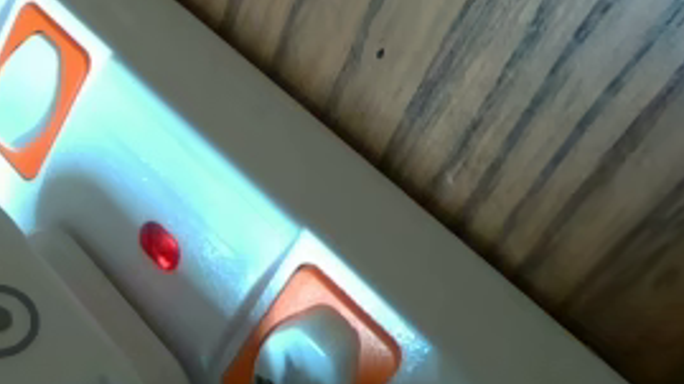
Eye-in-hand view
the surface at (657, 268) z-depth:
4 inches.
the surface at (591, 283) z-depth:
4 inches.
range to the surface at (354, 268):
4 inches.
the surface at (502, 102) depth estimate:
4 inches.
